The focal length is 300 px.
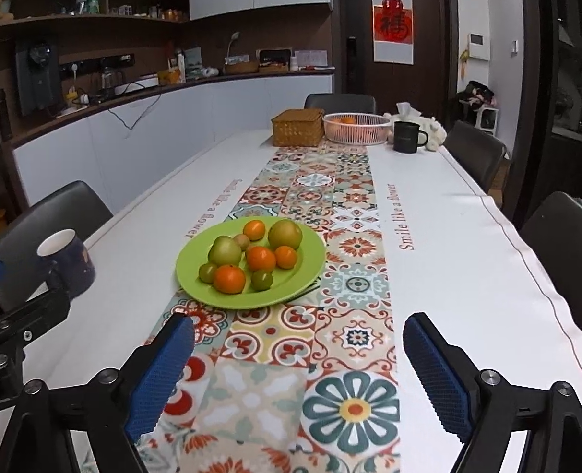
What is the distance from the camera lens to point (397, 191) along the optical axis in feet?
2.071

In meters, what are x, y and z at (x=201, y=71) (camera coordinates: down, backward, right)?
(-1.228, -1.897, -0.680)

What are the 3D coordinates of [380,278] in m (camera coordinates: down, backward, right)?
(0.058, -0.392, 0.123)

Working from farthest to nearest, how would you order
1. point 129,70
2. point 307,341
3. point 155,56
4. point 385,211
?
point 155,56, point 129,70, point 385,211, point 307,341

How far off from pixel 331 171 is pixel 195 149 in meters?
1.353

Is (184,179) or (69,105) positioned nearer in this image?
(184,179)

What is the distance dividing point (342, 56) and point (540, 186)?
1740mm

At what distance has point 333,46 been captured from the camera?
72.71 inches

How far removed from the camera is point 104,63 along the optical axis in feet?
4.191

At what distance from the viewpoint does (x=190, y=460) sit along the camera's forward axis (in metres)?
0.194

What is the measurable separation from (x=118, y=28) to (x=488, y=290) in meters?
2.177

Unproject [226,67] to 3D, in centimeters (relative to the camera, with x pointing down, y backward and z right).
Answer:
(-125.9, -191.7, -48.9)

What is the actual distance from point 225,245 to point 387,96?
7.437 ft

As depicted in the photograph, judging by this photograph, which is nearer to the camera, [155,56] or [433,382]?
[433,382]

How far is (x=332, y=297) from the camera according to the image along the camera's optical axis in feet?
1.206

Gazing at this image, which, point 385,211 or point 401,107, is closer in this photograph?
point 385,211

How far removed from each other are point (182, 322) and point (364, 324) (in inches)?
10.41

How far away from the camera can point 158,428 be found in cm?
21.9

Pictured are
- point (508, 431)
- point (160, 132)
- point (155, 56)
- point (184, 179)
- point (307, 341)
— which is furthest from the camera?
point (155, 56)

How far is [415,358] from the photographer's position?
99mm

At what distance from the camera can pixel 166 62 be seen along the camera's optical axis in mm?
1929

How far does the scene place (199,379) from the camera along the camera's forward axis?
27.2cm

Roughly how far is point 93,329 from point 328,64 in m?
2.191
